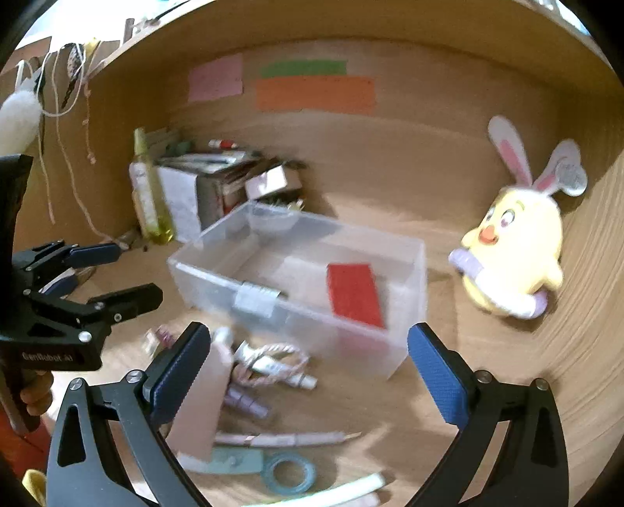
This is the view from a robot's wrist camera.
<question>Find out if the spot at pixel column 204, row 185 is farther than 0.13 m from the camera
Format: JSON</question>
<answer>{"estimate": true}</answer>
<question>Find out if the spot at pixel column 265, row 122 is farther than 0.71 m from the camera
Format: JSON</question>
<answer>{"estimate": false}</answer>
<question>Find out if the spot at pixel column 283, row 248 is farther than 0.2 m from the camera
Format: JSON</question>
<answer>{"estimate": true}</answer>
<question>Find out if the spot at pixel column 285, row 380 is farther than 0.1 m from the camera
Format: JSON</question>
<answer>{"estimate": true}</answer>
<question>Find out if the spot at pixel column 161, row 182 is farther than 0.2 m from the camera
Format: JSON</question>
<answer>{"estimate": true}</answer>
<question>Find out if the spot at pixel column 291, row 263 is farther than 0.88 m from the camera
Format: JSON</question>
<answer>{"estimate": false}</answer>
